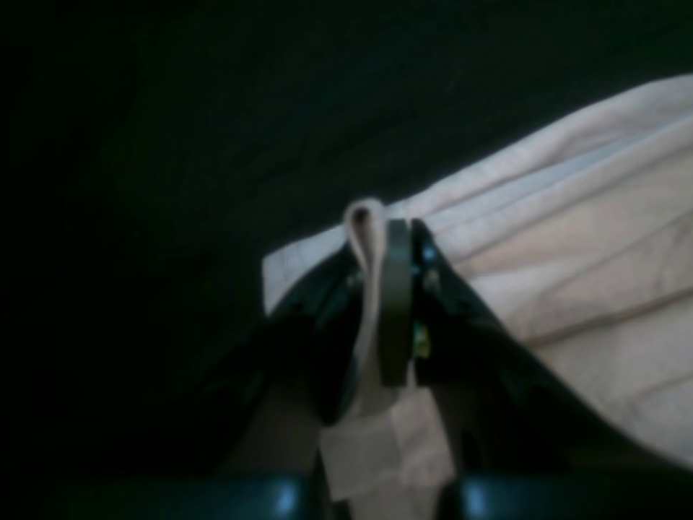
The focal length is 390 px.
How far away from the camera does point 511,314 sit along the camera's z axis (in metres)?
0.164

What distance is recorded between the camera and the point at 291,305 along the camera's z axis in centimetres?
8.6

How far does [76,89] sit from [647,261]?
26.4 centimetres

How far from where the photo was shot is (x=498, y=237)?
0.534 feet

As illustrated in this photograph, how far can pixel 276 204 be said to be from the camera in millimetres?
177

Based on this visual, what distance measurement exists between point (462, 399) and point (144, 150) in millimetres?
174

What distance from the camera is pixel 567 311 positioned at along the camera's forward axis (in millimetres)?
161

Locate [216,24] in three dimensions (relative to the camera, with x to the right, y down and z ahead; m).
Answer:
(-0.057, -0.105, 0.182)

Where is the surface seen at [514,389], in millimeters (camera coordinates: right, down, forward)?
(27, 21, 60)

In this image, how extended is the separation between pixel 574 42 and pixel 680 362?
0.148 meters

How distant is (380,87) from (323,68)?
0.026 meters

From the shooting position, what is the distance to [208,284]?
0.592 ft

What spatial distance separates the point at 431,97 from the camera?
0.169m

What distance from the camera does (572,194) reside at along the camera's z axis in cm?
15.9

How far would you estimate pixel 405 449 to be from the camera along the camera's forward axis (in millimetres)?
167

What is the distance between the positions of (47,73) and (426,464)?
24.3 cm

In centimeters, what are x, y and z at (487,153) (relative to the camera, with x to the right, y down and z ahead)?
(6.2, -4.6, 16.6)

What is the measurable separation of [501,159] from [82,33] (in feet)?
0.642
